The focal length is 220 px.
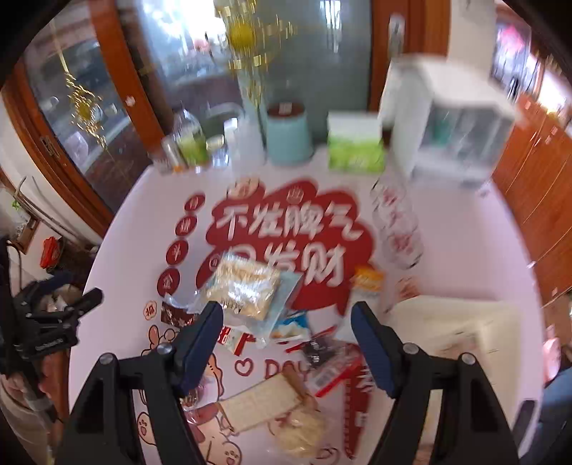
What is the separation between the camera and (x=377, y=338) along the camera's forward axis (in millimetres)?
80

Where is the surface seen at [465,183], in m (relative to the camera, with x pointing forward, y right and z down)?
(0.382, 0.433, -0.152)

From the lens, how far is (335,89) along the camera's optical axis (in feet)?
1.409

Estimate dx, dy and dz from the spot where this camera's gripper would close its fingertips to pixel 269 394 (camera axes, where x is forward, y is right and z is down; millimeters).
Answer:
(121, -24, 168)

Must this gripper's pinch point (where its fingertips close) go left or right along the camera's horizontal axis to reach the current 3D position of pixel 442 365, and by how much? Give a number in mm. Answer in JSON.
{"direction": "right", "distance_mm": 62}

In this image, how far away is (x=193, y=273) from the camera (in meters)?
0.379

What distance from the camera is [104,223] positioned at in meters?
0.958

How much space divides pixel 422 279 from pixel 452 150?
26.9 cm

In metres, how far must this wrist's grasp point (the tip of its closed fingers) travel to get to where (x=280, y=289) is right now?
0.197

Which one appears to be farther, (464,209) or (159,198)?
(159,198)

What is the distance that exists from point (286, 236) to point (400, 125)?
35.0cm

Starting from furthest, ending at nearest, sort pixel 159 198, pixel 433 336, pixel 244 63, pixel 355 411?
pixel 159 198 > pixel 244 63 > pixel 433 336 > pixel 355 411

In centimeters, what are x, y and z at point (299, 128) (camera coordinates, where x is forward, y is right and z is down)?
(42.5, 2.8, -25.5)

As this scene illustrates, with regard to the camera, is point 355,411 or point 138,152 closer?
point 355,411

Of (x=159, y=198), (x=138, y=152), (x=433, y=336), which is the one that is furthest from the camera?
(x=138, y=152)

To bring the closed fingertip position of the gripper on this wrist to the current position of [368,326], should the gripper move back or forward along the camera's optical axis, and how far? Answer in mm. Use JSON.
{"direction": "back", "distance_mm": 39}

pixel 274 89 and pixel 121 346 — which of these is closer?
pixel 121 346

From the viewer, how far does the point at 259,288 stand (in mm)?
319

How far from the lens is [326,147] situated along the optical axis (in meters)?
0.535

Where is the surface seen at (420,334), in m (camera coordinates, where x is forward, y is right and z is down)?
(0.273, 0.207, 0.136)

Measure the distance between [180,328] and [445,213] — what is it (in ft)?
1.876

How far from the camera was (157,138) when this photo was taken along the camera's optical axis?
522 mm

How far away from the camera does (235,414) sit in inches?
9.26

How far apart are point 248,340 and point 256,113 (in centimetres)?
47.2

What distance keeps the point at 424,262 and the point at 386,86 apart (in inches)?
14.64

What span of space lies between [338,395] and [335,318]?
118 millimetres

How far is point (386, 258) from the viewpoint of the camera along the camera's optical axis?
0.353 m
